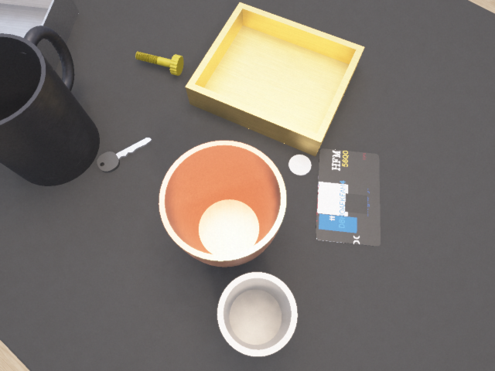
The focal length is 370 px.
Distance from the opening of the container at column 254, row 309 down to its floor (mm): 67
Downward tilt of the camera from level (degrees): 69
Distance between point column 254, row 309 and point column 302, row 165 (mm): 132
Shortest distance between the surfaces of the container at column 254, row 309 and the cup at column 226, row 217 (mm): 8
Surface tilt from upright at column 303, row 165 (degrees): 90
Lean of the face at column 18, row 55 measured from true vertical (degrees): 0
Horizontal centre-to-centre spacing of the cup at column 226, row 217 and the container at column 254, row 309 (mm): 72
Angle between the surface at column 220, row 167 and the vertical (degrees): 6
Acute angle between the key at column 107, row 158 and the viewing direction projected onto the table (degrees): 58
